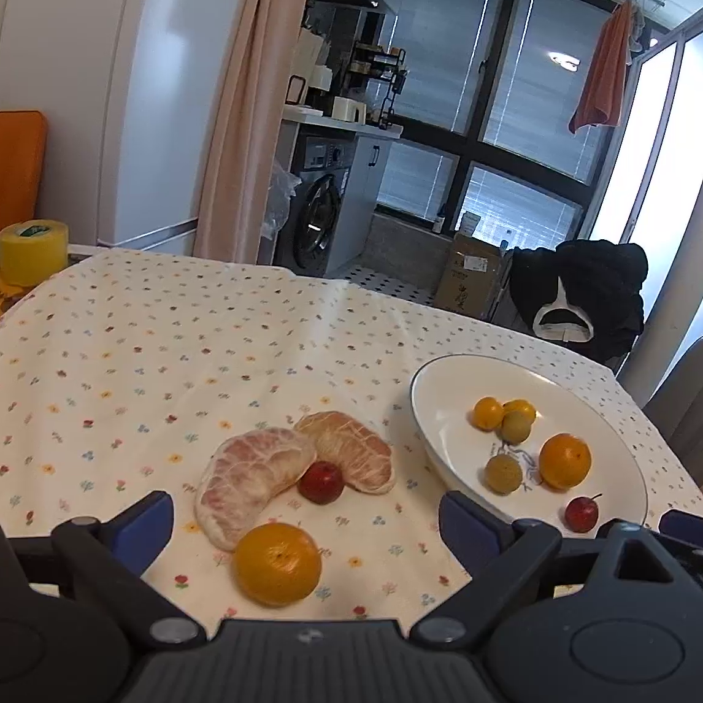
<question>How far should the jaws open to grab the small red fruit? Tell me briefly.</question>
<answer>I'd say 0.9 in.</answer>
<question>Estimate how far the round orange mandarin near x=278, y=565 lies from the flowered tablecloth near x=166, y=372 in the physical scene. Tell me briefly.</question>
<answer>I'd say 7.6 in.</answer>
